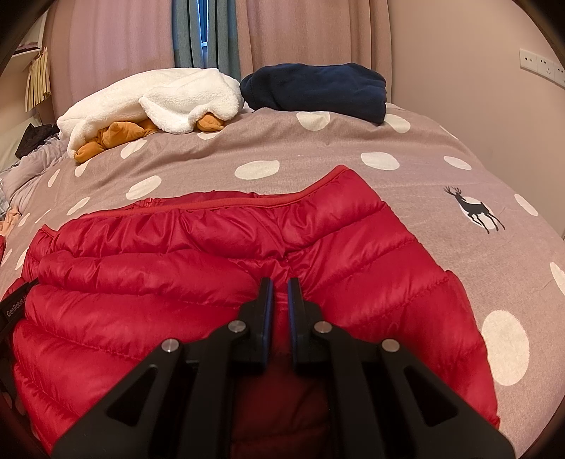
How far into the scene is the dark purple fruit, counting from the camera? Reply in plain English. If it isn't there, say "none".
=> none
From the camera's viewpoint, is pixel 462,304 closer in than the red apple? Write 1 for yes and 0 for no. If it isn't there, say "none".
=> none
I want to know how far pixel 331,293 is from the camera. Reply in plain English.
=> From where the picture was taken, pixel 331,293 is about 10.9 cm away.
